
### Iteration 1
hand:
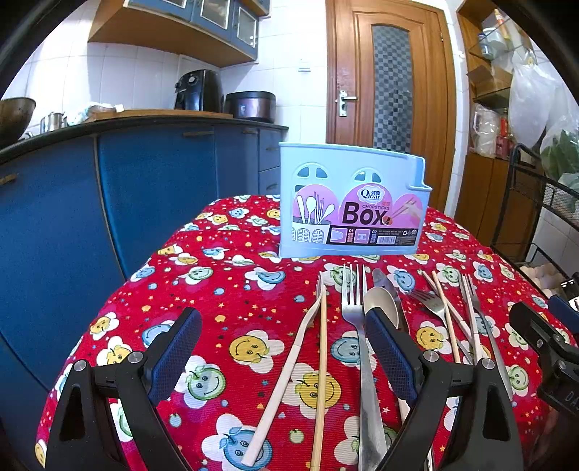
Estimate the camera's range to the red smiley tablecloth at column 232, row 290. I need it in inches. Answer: 7.9 in
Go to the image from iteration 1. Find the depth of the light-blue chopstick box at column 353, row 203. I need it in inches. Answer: 9.1 in

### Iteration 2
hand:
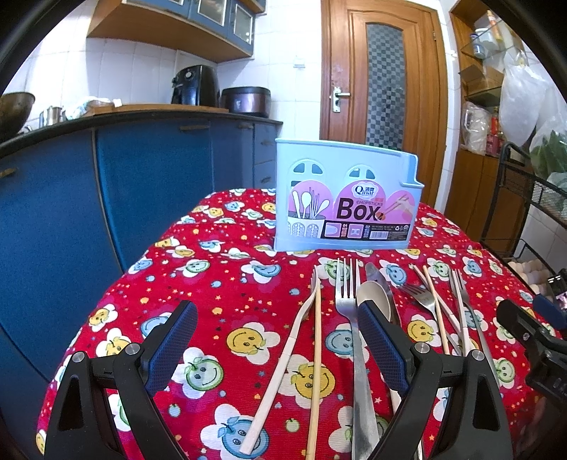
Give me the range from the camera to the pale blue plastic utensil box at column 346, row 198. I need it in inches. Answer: 9.0 in
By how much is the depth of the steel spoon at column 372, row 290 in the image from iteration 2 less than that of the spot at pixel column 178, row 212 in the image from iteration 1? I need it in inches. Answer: 17.5 in
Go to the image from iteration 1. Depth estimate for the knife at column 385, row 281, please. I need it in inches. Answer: 8.1 in
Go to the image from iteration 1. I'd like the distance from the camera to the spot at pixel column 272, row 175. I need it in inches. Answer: 51.7 in
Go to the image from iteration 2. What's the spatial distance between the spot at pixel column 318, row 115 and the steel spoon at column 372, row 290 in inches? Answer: 54.3 in
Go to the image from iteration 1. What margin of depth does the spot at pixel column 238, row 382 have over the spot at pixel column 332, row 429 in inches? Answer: 1.1 in
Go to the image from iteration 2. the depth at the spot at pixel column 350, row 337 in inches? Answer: 6.0 in
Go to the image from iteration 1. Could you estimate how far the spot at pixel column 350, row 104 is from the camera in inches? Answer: 44.5 in
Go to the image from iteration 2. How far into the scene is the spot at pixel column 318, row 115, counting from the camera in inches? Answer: 48.8 in
